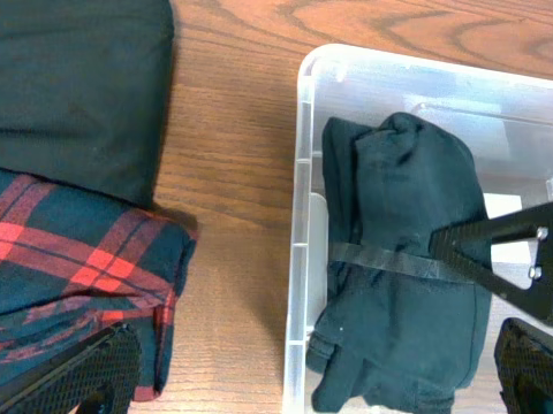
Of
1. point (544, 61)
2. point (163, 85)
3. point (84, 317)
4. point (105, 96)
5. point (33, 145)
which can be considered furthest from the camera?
point (544, 61)

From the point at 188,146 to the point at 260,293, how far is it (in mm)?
152

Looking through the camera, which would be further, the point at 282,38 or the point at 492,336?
the point at 282,38

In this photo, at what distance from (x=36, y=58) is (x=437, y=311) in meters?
0.357

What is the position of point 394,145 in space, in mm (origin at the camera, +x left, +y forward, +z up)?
(-75, 231, 39)

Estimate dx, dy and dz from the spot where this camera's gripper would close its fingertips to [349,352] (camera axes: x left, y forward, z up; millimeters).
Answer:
(-37, 128, -54)

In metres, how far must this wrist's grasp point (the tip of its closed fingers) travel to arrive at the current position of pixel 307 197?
0.123

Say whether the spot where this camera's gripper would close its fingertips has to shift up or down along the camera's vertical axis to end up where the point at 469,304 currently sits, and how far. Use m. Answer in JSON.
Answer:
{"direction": "down", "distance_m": 0.027}

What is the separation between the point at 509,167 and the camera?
357 mm

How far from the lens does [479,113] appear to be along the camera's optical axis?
288 mm

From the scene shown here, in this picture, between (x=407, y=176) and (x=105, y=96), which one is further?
(x=105, y=96)

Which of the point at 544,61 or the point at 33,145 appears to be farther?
the point at 544,61

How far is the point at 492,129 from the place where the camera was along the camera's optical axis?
0.306 metres

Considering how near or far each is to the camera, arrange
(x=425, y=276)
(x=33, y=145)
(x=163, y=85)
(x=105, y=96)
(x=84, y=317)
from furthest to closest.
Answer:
1. (x=163, y=85)
2. (x=105, y=96)
3. (x=33, y=145)
4. (x=84, y=317)
5. (x=425, y=276)

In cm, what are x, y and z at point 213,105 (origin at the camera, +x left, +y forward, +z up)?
(6.1, 37.4, 10.0)

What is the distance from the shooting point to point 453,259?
0.213 m

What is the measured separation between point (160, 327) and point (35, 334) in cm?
7.8

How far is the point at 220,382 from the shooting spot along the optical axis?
0.989 ft

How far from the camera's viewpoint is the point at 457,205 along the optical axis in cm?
22.2

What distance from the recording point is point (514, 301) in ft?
0.605

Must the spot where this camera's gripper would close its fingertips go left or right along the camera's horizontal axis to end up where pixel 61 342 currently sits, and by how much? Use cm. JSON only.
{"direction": "left", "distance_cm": 15.0}

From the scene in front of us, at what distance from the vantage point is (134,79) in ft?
1.066

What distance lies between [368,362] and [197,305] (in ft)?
0.504

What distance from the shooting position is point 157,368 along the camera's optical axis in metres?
0.283

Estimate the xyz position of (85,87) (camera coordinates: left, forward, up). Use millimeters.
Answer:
(151, 311, 95)

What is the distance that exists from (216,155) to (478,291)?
9.79 inches

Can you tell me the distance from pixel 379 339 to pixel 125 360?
16.9 cm
